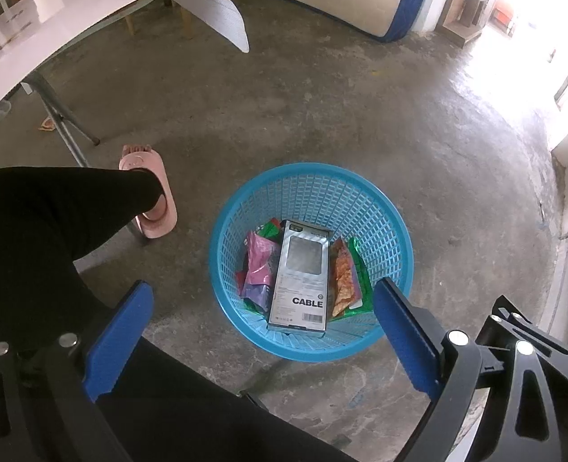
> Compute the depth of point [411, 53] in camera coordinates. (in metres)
0.916 metres
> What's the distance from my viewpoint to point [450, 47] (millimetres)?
1028 millimetres
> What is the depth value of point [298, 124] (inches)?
26.8 inches
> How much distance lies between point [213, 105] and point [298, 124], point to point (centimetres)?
24.5 centimetres
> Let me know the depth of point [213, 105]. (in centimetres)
69.3 centimetres
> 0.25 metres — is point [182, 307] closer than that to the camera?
no
